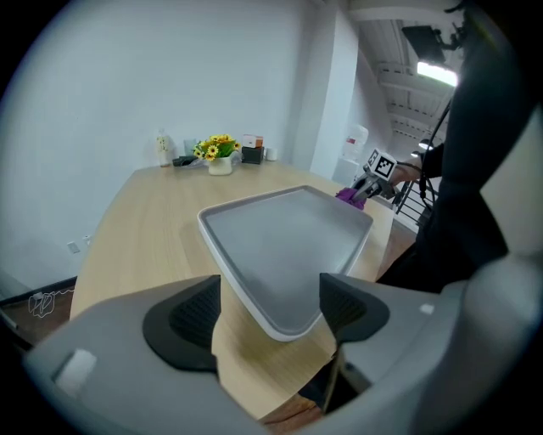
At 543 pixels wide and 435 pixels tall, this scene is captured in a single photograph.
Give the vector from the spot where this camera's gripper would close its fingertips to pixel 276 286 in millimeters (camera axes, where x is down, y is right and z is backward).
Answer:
(40, -1, -47)

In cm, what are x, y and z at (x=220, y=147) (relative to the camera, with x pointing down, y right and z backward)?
(-27.9, -20.6, -46.2)

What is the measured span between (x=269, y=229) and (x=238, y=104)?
3.024ft

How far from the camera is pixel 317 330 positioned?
0.122m

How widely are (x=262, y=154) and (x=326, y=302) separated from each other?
885 mm

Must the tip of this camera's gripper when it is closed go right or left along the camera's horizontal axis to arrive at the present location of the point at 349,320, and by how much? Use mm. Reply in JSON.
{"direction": "right", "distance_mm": 33}

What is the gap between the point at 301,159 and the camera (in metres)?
1.173

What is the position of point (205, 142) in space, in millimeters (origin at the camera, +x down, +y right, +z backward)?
(-298, -263, -440)

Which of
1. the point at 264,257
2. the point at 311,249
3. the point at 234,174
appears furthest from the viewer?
the point at 234,174

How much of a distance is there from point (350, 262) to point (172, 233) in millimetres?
341

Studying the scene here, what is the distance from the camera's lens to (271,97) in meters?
0.779

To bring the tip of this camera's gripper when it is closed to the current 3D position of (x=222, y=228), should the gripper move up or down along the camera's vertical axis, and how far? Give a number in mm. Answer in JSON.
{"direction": "up", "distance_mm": 31}

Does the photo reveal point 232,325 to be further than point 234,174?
No

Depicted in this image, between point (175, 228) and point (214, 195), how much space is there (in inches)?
6.46

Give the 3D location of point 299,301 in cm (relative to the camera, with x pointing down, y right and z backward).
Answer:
(10.8, 3.6, -14.3)

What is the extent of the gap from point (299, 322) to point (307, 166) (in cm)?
123.8

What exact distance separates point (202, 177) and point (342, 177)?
166.2cm

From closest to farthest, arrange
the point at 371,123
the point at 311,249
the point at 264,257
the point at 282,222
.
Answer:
the point at 264,257 < the point at 311,249 < the point at 282,222 < the point at 371,123

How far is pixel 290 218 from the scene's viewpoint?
29.5cm

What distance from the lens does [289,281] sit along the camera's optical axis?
0.166m

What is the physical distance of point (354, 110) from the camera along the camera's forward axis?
146.7 centimetres

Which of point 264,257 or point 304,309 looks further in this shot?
point 264,257

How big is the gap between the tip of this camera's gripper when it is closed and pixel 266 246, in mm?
105

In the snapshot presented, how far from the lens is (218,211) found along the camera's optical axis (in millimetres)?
269

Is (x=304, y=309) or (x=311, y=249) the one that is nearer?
(x=304, y=309)

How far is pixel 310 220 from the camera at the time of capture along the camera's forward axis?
30.3 centimetres

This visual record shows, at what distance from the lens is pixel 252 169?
0.657 m
